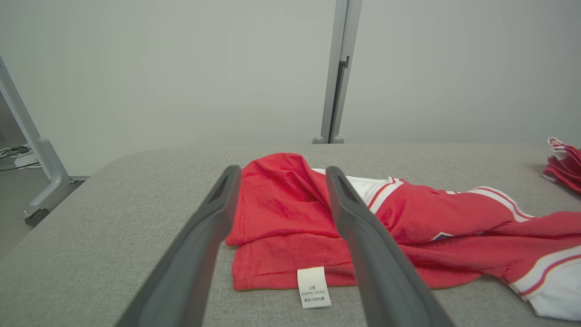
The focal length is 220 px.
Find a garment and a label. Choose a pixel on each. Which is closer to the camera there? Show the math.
Garment: at (281, 213), depth: about 25.5 cm
Label: at (313, 287), depth: about 19.5 cm
Comparison: 19.5 < 25.5
Answer: label
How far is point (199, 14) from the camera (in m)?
0.575
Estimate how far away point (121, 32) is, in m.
0.584
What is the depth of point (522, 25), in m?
0.610
